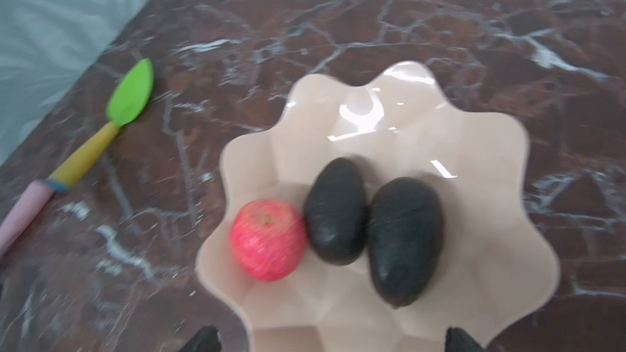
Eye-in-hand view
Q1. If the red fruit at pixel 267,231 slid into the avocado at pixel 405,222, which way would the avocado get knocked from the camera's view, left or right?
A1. Right

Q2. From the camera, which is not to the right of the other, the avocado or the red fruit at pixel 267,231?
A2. The red fruit

